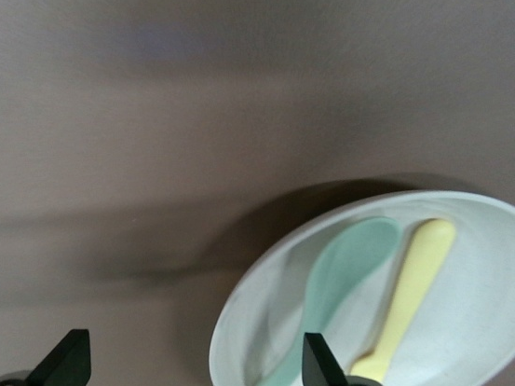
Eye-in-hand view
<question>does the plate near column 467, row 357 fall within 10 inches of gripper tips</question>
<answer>yes</answer>
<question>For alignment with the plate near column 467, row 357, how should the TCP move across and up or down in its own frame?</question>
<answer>7.2 inches right / 1.7 inches down</answer>
